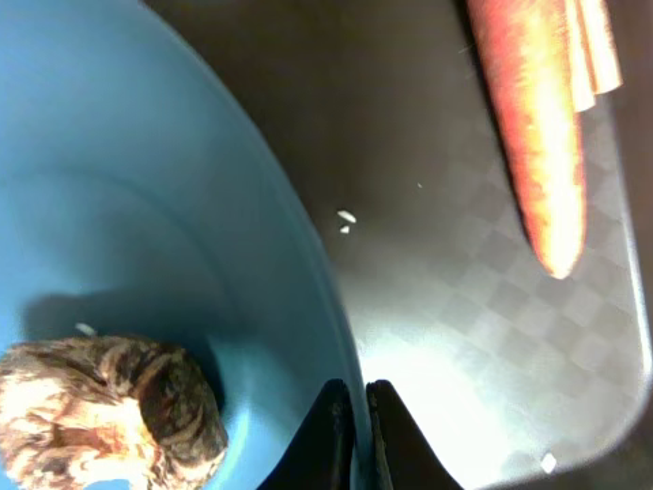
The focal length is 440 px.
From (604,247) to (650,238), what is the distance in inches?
0.64

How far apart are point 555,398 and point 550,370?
0.035ft

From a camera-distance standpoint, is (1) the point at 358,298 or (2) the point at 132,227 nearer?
(2) the point at 132,227

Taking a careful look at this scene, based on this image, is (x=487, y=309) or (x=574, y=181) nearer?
(x=574, y=181)

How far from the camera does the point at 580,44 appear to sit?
0.439 ft

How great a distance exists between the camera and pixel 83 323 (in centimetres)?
13.3

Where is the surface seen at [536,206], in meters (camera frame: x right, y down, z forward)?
(0.067, -0.012, 0.136)

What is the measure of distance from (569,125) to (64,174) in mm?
145

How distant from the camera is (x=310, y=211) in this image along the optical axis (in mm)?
149

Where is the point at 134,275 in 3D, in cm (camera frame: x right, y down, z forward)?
(-5.4, 0.9, 12.8)

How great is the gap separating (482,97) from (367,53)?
1.59 inches

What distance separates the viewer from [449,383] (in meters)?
0.15

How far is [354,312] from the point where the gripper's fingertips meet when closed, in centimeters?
5.9

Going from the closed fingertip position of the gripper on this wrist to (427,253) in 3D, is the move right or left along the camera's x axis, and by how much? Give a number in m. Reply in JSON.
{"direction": "right", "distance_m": 0.029}

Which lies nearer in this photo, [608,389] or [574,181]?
[574,181]

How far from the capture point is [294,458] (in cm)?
6.3

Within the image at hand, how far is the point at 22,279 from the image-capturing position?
5.25 inches

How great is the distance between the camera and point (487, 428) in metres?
0.16

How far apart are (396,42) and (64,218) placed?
0.11m

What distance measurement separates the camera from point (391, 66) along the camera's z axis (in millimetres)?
143

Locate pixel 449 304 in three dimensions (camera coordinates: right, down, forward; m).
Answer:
(0.043, 0.021, 0.152)

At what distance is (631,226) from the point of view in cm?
14.7

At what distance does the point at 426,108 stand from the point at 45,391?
0.440ft

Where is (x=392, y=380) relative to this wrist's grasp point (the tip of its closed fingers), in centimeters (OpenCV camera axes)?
(1.8, 1.4, 6.0)

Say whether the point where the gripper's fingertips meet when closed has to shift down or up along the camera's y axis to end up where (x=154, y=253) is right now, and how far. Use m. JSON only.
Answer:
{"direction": "up", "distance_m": 0.031}
